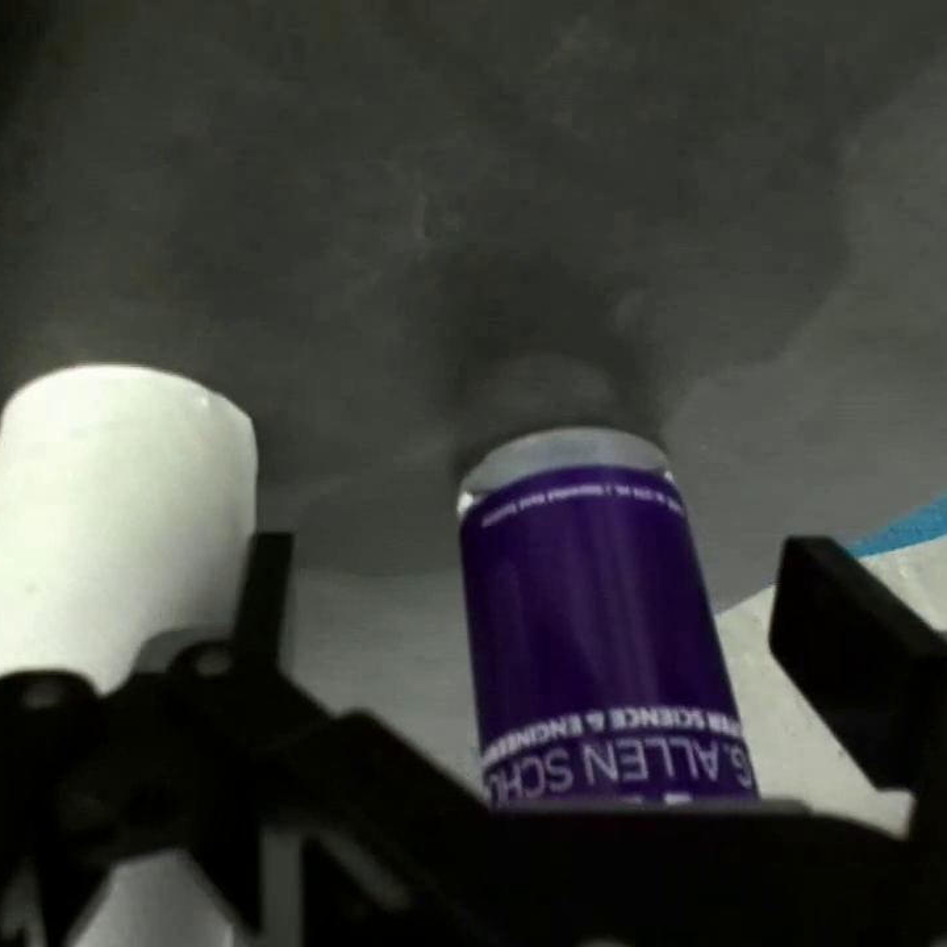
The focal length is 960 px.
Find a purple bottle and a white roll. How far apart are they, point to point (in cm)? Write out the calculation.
Purple bottle: pixel (601, 618), depth ≈ 18.2 cm
White roll: pixel (97, 525), depth ≈ 16.3 cm
Gap in the image plane ≈ 9.2 cm
Depth gap = 18.2 - 16.3 = 1.9 cm
Total distance = sqrt(gap in the image plane^2 + depth gap^2) = sqrt(9.2^2 + 1.9^2) = 9.4 cm
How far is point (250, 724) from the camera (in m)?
0.102
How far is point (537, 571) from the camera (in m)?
0.192
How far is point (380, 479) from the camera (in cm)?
22.4
